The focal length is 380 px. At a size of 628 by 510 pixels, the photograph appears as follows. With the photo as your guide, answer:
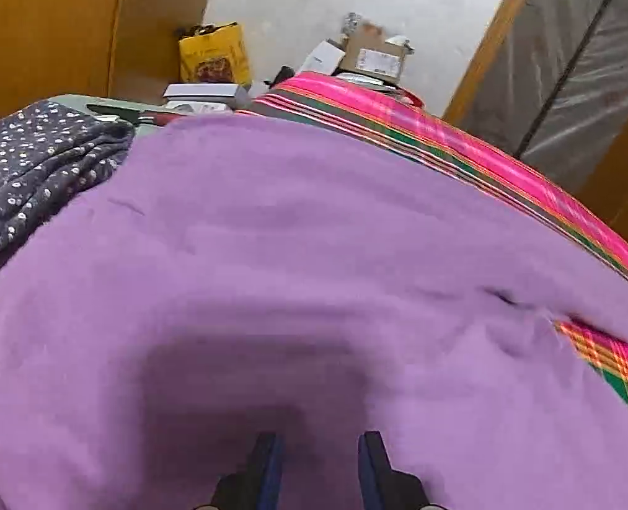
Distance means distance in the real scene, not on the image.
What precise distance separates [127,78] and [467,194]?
100.7cm

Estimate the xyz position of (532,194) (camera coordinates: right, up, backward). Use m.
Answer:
(0.303, 0.100, -0.469)

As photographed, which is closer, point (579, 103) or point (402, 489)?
point (402, 489)

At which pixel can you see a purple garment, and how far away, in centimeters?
[301,256], 19.2 centimeters

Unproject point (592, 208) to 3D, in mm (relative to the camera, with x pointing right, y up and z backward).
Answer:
(1261, 295, -1406)

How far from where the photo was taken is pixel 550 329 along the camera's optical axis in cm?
21.9

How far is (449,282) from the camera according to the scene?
21.2cm

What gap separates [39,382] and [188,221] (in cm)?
11.0

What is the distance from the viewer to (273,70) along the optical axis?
4.282 feet

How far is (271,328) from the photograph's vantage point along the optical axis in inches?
6.11

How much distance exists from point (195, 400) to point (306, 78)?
1.631ft

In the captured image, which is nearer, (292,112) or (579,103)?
(292,112)

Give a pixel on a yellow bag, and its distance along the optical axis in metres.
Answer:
(214, 54), 1.147 metres

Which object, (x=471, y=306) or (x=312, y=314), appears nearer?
(x=312, y=314)

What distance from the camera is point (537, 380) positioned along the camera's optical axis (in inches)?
7.17

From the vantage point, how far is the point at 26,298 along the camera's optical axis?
130 mm

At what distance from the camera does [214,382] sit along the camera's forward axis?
5.11 inches

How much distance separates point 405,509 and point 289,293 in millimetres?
115

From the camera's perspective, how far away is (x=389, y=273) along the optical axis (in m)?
0.203
